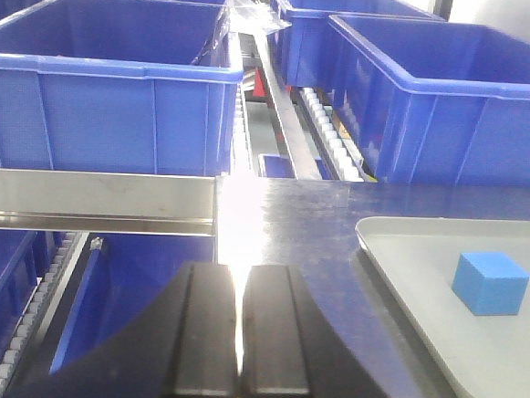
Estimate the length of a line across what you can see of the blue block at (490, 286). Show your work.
Physical span ≈ 4.7 cm
Opposite edges: (490, 252), (490, 314)
Span in the image = 314 - 252 = 62 px
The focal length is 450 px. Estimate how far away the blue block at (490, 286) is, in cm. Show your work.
Distance from the camera = focal length · physical span / span in the image = 450 · 4.7 / 62 = 34.1 cm
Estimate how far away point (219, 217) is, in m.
0.469
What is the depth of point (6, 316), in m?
1.050
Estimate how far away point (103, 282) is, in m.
1.102
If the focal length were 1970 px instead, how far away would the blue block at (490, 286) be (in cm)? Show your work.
Distance from the camera = focal length · physical span / span in the image = 1970 · 4.7 / 62 = 149.3 cm
